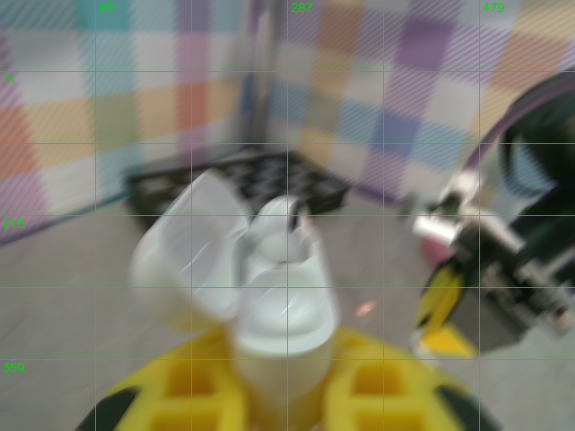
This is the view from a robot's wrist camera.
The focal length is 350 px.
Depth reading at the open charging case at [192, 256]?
6.4 centimetres.

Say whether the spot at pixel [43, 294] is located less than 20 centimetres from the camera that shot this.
Nope.

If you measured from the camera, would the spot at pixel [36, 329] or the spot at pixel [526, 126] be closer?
The spot at pixel [526, 126].

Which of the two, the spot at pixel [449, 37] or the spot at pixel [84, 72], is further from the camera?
The spot at pixel [449, 37].

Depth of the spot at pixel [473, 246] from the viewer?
28.0 centimetres.

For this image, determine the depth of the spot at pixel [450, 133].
69.3 centimetres.

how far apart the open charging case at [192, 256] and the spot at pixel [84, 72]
54.9 centimetres.

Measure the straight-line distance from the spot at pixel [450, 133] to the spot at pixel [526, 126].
50.6 centimetres.

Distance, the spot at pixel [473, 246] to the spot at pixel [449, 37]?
51.9 centimetres.

